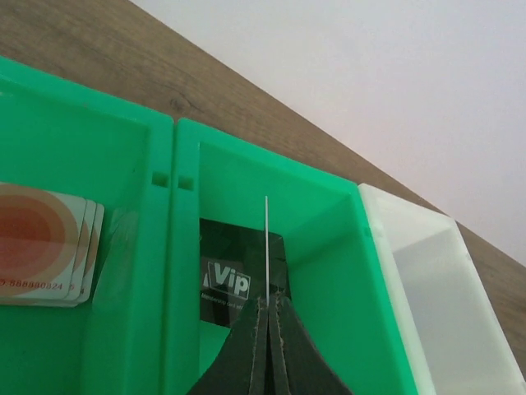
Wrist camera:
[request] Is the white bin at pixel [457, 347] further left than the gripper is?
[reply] No
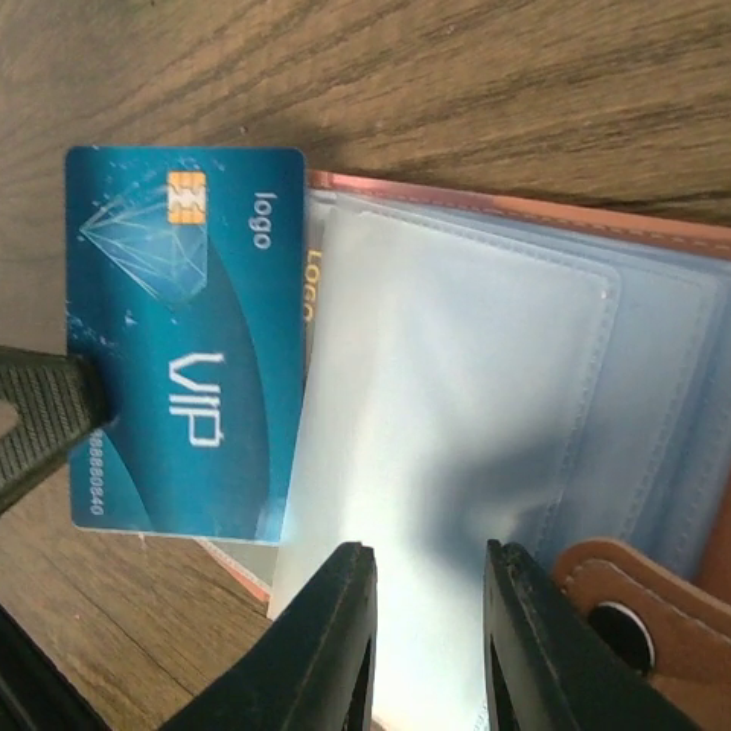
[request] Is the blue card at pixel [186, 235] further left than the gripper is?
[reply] Yes
